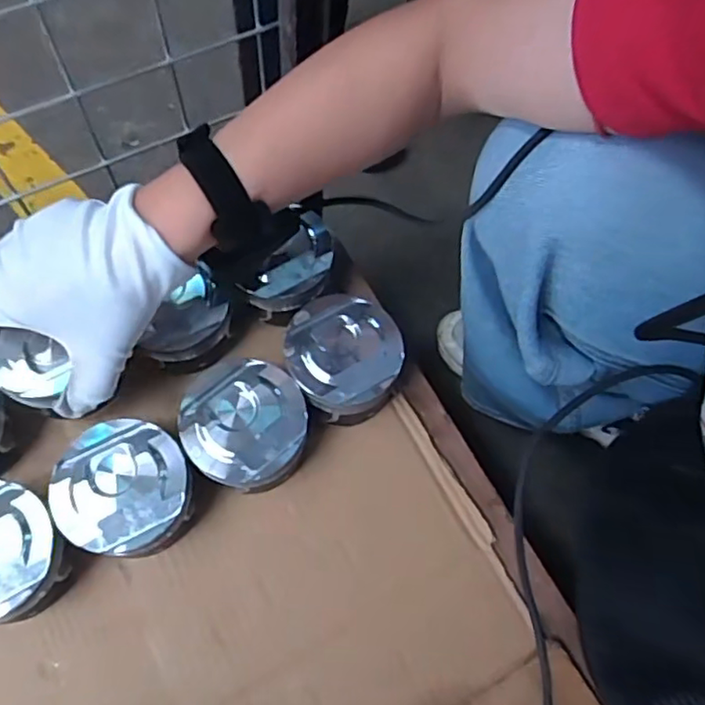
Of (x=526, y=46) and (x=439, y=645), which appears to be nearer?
(x=526, y=46)

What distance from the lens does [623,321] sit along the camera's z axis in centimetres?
34.0

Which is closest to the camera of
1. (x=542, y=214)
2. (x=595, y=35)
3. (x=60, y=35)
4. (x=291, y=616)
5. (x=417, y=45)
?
(x=595, y=35)

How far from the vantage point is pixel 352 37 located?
34.6 centimetres

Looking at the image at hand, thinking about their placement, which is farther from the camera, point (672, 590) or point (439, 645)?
point (439, 645)

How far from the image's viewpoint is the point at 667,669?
0.295 metres

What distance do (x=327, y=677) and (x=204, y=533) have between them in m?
0.128

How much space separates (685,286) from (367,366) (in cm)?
20.5

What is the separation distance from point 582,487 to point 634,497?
0.333m

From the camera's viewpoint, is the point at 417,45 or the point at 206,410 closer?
the point at 417,45

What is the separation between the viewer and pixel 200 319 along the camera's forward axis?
439 mm

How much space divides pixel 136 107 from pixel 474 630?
2.401ft

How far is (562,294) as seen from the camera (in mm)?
340

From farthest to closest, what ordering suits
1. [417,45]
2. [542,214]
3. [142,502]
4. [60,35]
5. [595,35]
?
[60,35] → [142,502] → [417,45] → [542,214] → [595,35]

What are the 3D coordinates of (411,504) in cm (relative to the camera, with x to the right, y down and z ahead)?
(4.4, 11.2, 45.9)

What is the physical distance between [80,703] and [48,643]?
1.72 inches

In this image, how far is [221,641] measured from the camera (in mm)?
416

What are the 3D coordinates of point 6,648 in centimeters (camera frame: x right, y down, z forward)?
(-22.8, 19.5, 40.6)

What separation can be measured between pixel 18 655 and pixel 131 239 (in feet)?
0.940

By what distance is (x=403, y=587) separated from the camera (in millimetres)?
441

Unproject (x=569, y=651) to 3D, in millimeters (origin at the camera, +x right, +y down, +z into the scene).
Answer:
(147, 203, 423)

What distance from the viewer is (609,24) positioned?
0.248 metres

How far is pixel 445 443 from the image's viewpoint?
0.485 m
